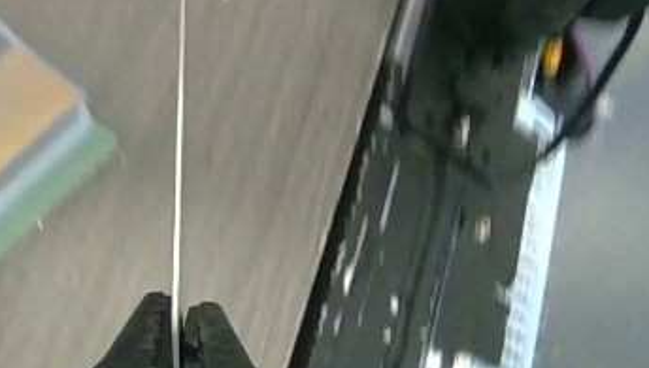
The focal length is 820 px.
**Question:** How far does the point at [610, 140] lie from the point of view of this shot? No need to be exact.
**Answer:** 22 in

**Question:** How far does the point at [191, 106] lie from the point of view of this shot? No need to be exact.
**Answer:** 15 in

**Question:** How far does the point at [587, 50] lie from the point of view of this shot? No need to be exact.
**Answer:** 22 in

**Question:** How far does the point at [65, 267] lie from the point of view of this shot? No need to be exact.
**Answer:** 13 in

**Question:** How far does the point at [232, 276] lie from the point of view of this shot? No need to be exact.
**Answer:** 14 in

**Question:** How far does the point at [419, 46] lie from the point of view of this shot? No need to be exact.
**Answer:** 19 in

